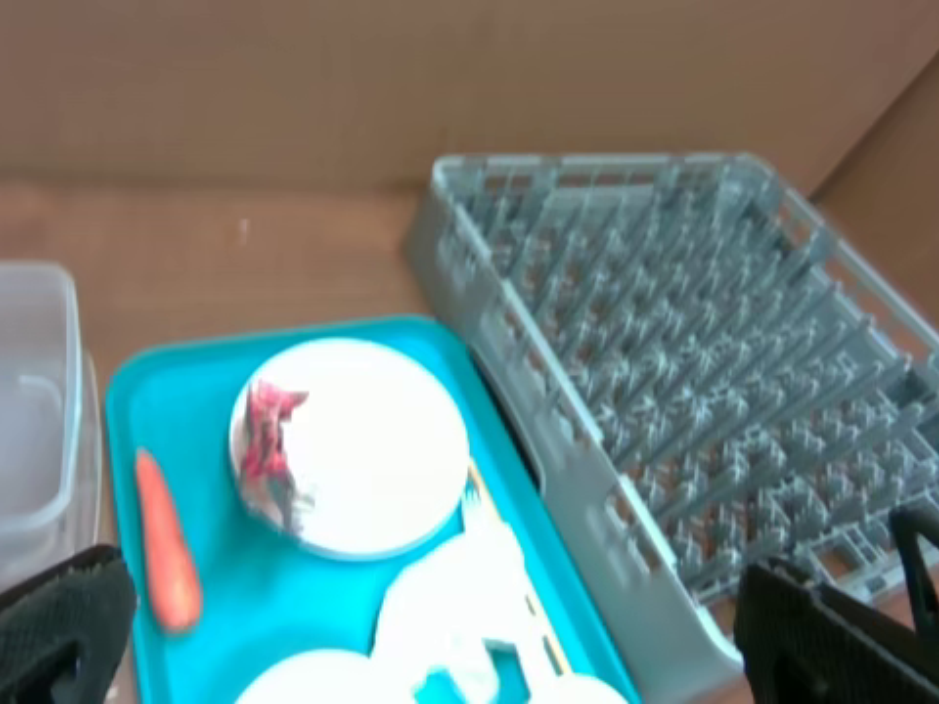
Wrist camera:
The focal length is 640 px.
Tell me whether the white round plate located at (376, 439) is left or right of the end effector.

left

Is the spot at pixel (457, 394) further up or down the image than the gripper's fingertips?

up

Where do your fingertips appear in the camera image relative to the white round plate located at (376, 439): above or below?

below

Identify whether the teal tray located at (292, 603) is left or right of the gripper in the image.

left

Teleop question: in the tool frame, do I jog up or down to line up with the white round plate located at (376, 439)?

down

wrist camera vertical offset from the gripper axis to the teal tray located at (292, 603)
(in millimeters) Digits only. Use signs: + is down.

266

